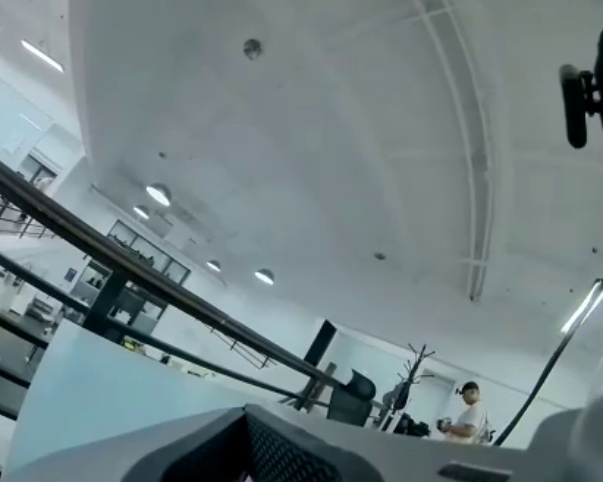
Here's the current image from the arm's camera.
the spot at (245,158) camera range	3.54 meters
farther from viewpoint the spot at (188,391) vs the spot at (399,178)	The spot at (399,178)
farther from lens, the spot at (197,302) or the spot at (300,113)	The spot at (300,113)
